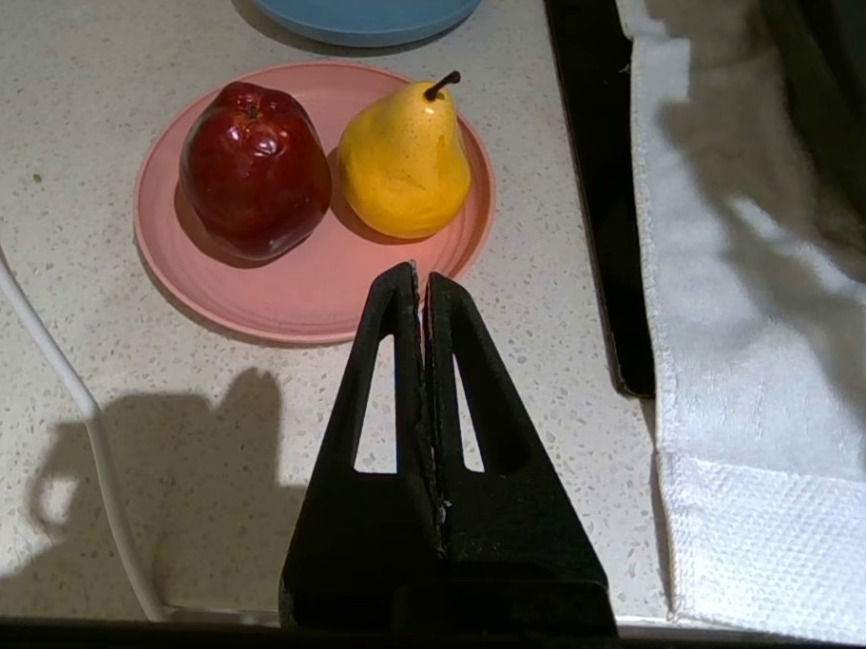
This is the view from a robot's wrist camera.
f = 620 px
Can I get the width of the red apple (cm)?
7.2 centimetres
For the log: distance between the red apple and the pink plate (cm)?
7.0 centimetres
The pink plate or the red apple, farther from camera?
the pink plate
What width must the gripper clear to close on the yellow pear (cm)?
6.3 centimetres
